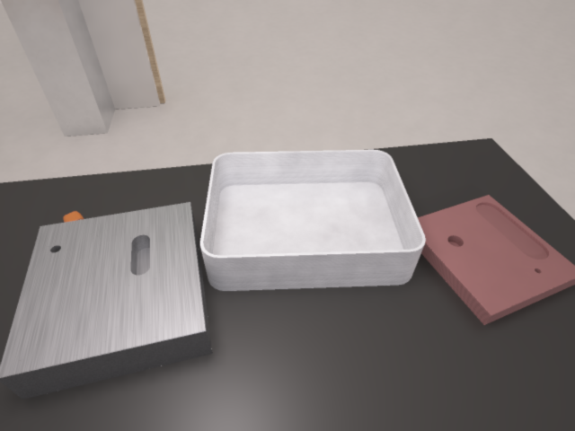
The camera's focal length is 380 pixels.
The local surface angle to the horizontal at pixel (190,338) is 89°.
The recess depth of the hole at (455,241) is 1.1 cm.
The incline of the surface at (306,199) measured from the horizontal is 0°.
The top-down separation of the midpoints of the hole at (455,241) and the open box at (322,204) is 17.3 cm.
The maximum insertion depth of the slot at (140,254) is 2.1 cm.
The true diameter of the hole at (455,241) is 1.7 cm.
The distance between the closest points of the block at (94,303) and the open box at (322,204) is 0.5 cm.
